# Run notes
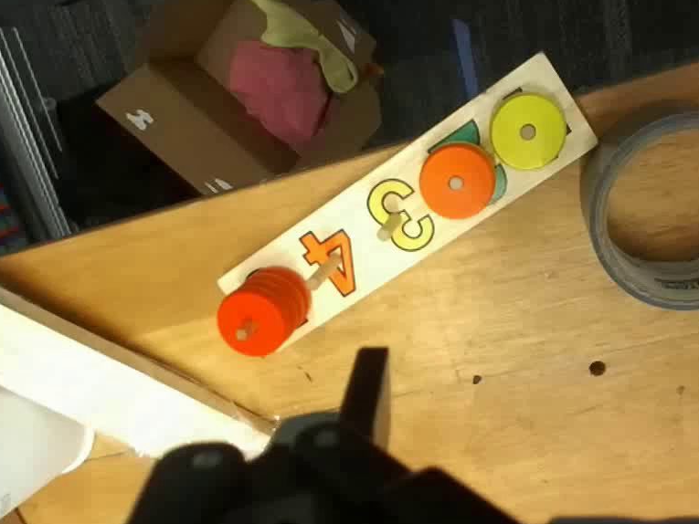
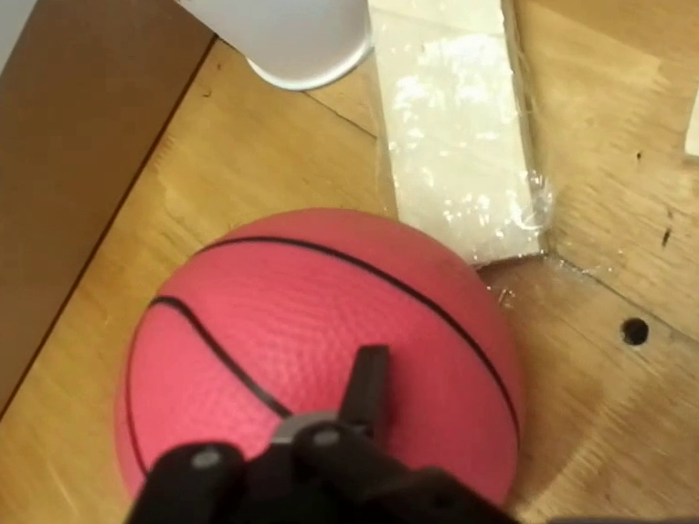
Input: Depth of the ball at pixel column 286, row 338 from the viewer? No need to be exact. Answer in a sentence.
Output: The ball at pixel column 286, row 338 has a depth from the camera of 16 centimetres.
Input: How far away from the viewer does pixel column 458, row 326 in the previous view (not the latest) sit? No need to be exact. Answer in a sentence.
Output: The distance from the camera to pixel column 458, row 326 in the previous view (not the latest) is 38 centimetres.
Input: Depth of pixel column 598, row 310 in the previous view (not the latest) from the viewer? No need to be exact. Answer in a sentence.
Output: The distance from the camera to pixel column 598, row 310 in the previous view (not the latest) is 36 centimetres.
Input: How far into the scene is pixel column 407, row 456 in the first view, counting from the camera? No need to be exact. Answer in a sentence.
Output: The depth of pixel column 407, row 456 in the first view is 41 centimetres.
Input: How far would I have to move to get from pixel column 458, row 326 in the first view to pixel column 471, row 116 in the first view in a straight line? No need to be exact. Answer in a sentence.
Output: The 3D distance between pixel column 458, row 326 in the first view and pixel column 471, row 116 in the first view comes to 12 centimetres.
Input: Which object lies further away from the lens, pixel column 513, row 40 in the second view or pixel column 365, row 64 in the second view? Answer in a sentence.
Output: Of the two, pixel column 513, row 40 in the second view and pixel column 365, row 64 in the second view, the farther is pixel column 365, row 64 in the second view.
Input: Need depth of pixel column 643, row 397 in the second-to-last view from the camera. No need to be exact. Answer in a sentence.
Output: The depth of pixel column 643, row 397 in the second-to-last view is 36 centimetres.
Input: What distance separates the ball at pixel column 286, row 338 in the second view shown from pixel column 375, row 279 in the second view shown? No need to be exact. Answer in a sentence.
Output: Measured point to point, the ball at pixel column 286, row 338 in the second view shown and pixel column 375, row 279 in the second view shown are 3 centimetres apart.
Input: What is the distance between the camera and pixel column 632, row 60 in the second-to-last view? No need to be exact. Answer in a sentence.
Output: The picture puts pixel column 632, row 60 in the second-to-last view at a depth of 109 centimetres.
